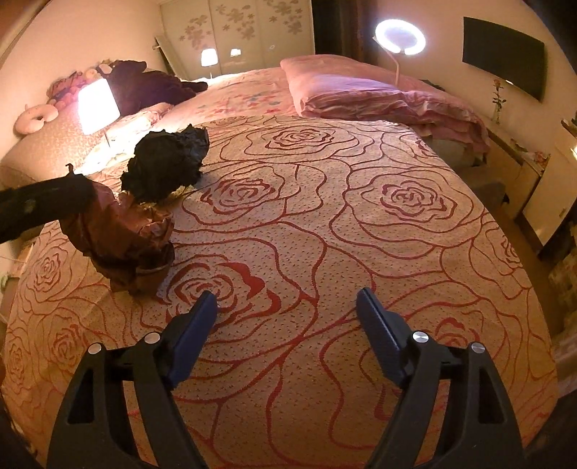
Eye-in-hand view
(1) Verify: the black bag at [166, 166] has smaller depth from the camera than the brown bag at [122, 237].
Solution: No.
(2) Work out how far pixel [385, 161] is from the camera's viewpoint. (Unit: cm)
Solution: Approximately 21.2 centimetres.
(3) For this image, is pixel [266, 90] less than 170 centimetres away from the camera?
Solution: Yes.
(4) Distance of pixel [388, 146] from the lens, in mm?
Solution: Approximately 234 millimetres.
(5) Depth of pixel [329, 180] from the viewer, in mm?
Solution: Approximately 192 millimetres.
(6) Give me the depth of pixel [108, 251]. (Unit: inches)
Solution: Approximately 4.1 inches.
